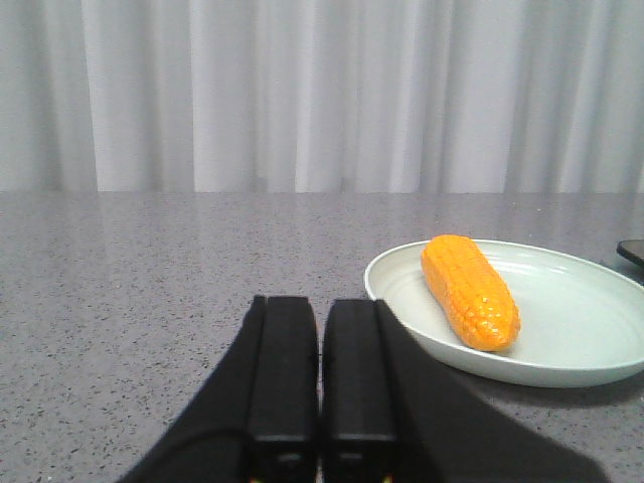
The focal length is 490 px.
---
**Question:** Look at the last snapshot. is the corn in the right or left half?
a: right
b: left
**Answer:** a

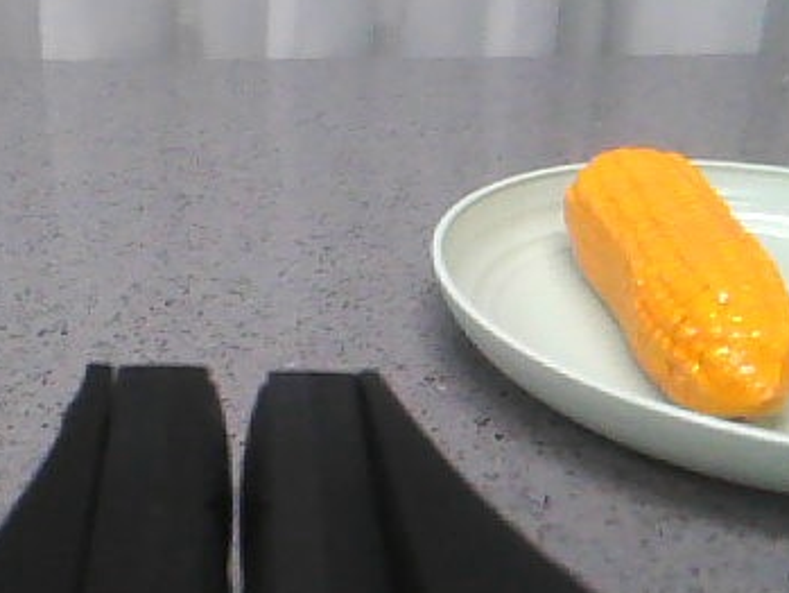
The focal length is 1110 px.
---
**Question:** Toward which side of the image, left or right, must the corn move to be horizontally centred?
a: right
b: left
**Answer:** b

